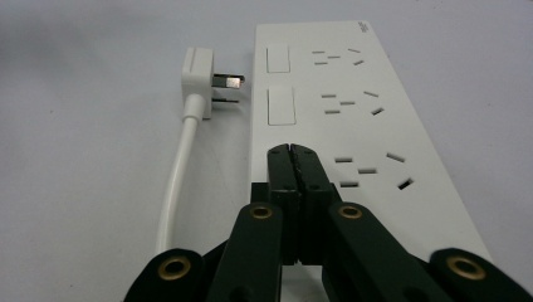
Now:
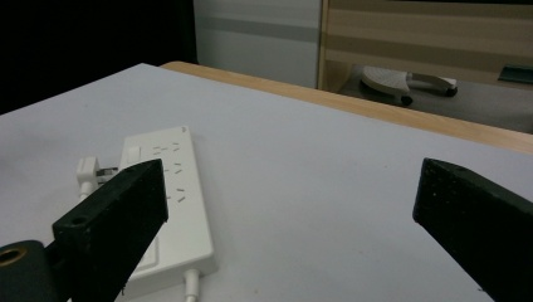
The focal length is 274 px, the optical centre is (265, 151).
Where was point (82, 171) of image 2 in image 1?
[191, 73]
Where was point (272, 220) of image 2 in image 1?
out of view
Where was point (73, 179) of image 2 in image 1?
[173, 83]
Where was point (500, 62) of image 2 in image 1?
out of view
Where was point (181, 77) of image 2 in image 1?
out of view
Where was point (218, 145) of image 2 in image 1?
[415, 69]
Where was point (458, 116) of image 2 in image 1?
out of view
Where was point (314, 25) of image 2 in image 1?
out of view
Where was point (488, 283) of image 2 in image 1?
on the gripper
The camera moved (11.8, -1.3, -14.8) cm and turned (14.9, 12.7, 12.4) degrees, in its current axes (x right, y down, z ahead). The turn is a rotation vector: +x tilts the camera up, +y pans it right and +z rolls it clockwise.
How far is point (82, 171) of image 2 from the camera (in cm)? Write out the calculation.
In image 1: (191, 73)
Lens distortion: small
Without the rotation = (191, 73) rotated by (-14.9, -12.7, -12.4) degrees = (116, 168)
Shift in x = 116 - 82 = 34 px
Pixels from centre = 116 - 265 = -149 px
Depth = (focal length * move right - pixels from centre * move ahead) / shift = (274 * 11.8 - (-149) * (-14.8)) / 34 = (3233.2 - 2205.2) / 34 = 1028 / 34 = 30.2 cm
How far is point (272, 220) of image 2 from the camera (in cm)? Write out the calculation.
In image 1: out of view, so can't triangulate
Depth by eye ≈ 27.0 cm
